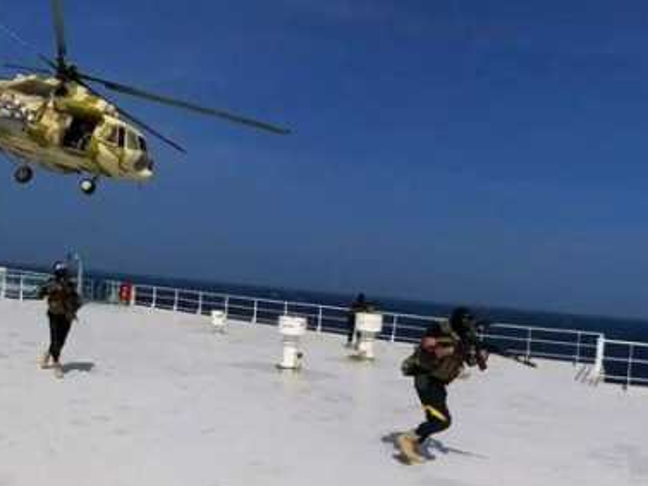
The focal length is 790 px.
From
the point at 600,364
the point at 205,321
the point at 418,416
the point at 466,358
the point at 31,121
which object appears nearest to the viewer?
the point at 466,358

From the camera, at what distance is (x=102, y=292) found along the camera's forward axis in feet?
109

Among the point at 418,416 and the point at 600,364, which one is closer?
the point at 418,416

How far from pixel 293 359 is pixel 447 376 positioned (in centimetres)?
684

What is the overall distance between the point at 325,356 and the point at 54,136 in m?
9.66

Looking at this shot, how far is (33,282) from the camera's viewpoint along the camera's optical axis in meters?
34.3

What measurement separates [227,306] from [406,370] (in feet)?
53.7

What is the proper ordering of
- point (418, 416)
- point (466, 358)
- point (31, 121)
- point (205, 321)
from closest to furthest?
point (466, 358) < point (418, 416) < point (31, 121) < point (205, 321)

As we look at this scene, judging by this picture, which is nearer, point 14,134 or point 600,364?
point 600,364

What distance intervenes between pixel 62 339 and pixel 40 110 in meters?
10.8

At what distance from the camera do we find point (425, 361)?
7.63 metres

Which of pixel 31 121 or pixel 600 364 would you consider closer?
pixel 600 364

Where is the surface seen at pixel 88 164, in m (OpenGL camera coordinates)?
(-6.53, 2.20, -21.89)

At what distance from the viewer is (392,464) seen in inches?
305

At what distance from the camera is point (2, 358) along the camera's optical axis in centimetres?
1306

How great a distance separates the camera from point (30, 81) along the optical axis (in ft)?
69.3

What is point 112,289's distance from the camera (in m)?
32.7

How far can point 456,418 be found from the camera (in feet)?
34.9

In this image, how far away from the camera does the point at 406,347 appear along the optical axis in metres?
20.7

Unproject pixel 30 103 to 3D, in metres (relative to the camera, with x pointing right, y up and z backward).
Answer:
(-7.81, 3.71, -20.99)

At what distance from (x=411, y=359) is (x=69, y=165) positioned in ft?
55.9

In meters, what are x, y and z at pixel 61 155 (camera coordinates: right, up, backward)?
(-7.20, 2.40, -21.64)

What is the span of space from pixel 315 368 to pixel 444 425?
7.50 m
